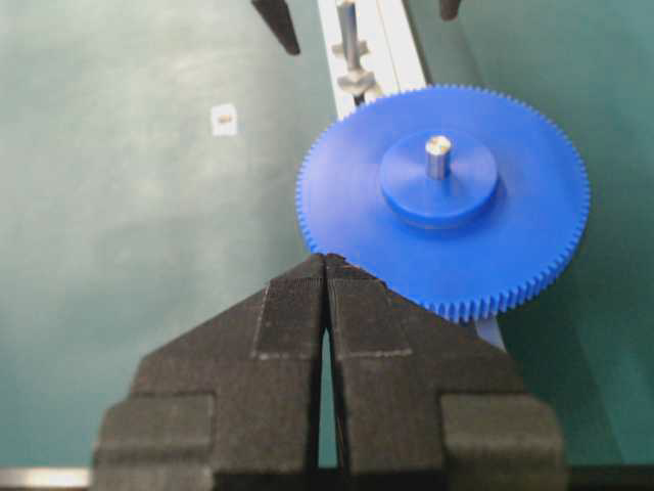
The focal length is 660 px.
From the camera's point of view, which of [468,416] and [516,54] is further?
[516,54]

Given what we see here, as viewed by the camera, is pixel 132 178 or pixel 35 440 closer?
pixel 35 440

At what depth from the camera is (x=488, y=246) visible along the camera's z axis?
309 millimetres

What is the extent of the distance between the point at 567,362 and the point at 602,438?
0.039m

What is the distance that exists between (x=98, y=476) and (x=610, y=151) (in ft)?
1.277

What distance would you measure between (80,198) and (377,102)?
0.205 m

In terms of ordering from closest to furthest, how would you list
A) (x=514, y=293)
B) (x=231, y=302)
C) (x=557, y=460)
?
(x=557, y=460) < (x=514, y=293) < (x=231, y=302)

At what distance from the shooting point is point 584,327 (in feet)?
1.109

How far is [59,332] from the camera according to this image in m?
0.379

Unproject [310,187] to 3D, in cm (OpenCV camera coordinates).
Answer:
(-0.7, -3.5, 34.2)

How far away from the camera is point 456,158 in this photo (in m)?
0.330

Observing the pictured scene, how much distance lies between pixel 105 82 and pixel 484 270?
335 millimetres

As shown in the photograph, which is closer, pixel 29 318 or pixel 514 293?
pixel 514 293

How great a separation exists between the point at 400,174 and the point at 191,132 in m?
0.186

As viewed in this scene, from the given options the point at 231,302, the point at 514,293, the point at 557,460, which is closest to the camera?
the point at 557,460

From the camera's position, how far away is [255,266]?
1.267 ft

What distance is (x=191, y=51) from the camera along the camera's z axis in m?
0.505

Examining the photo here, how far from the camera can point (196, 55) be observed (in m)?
0.501

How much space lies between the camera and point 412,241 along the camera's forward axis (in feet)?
1.039

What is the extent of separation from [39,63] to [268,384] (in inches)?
20.16

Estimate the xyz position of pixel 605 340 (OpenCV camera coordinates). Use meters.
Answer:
(0.142, 0.043, 0.333)

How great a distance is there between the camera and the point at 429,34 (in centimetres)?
47.9

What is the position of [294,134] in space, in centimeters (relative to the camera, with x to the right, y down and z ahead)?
(-1.9, -8.0, 44.1)
